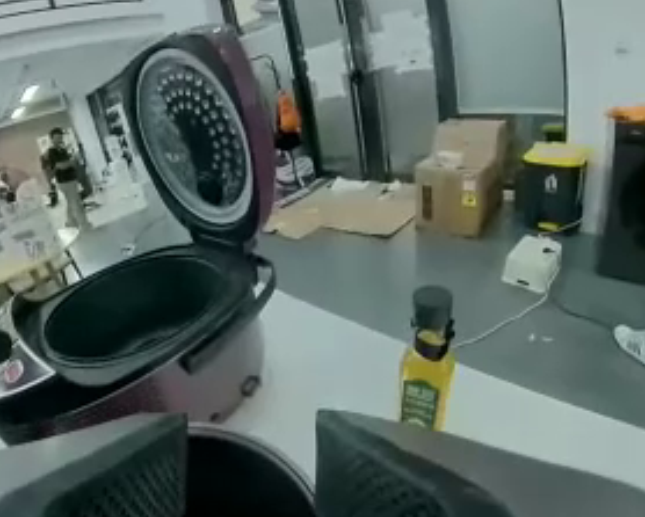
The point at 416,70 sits 9.3 ft from the camera.
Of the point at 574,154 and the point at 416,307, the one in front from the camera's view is the point at 416,307.
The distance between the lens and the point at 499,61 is 8.1 ft.
